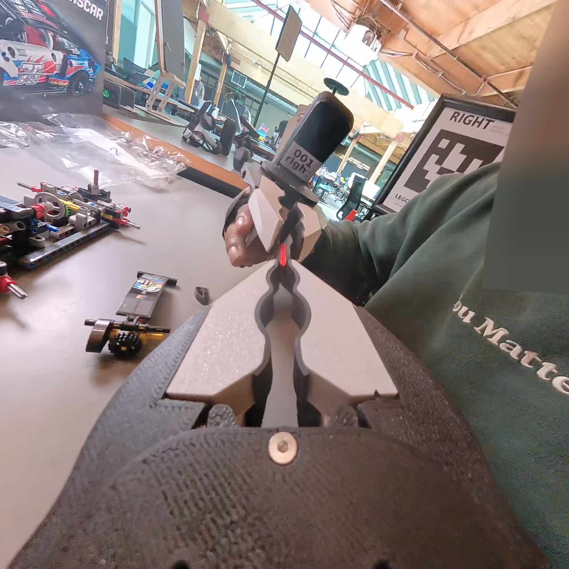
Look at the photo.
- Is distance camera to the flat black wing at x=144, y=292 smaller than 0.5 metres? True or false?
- True
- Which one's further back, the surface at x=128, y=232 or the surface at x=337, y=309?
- The surface at x=128, y=232
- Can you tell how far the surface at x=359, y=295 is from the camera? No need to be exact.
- Roughly 0.46 metres
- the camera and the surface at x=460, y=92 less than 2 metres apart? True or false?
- False
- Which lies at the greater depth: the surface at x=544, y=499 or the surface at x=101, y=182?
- The surface at x=101, y=182
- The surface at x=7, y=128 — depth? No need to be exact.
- Roughly 0.39 metres
